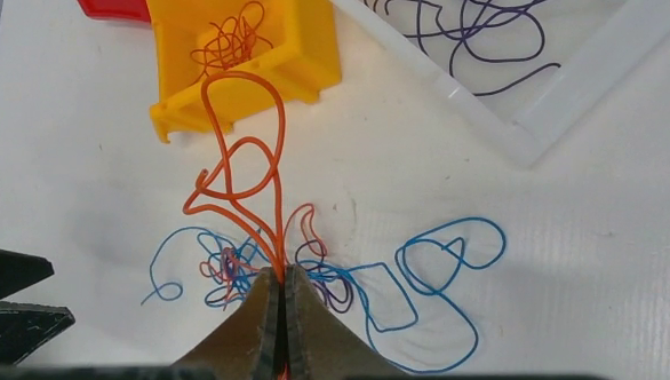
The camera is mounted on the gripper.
Camera distance of point [133, 307]?
a. 66.2 in
b. 18.3 in
c. 34.8 in
d. 125.8 in
b. 18.3 in
Is it more than 8.6 in from the camera to point [459, 118]?
a. Yes
b. No
a. Yes
Estimate the distance from the camera to point [215, 5].
a. 16.8 in
b. 10.2 in
c. 27.5 in
d. 45.0 in
a. 16.8 in
How far is point [23, 164] from me, looking through this camera?
a. 7.5 in
b. 23.7 in
c. 13.3 in
b. 23.7 in
